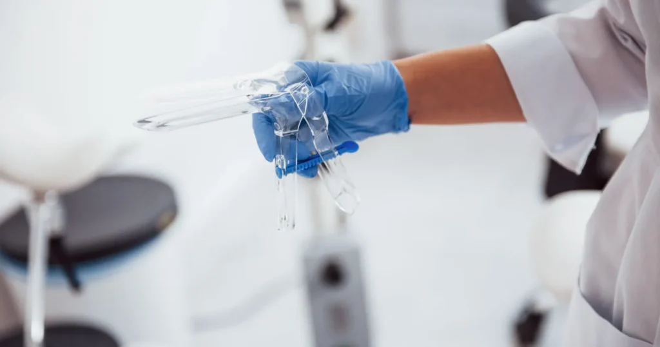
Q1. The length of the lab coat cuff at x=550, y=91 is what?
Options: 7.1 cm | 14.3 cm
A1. 14.3 cm

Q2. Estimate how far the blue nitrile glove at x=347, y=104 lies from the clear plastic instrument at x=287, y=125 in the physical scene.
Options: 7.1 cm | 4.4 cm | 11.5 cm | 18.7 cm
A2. 7.1 cm

